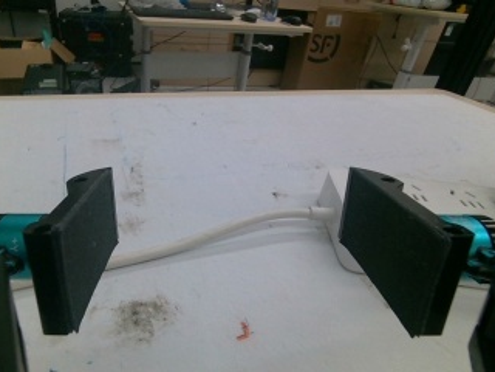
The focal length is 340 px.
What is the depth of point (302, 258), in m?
0.23
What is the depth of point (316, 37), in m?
2.47
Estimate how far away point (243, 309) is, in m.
0.19
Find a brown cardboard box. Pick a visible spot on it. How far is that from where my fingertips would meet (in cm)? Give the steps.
Where the fingertips would meet: at (229, 191), depth ≈ 11.2 cm
Brown cardboard box: at (325, 59), depth ≈ 258.6 cm
Forward = object depth - fingertip depth = 258.6 - 11.2 = 247.4 cm
Right of the fingertips ≈ 96.1 cm
Down from the fingertips ≈ -97.8 cm
Distance = √(forward² + right² + down²) = √(247.4² + 96.1² + (-97.8)²) = 282.9 cm
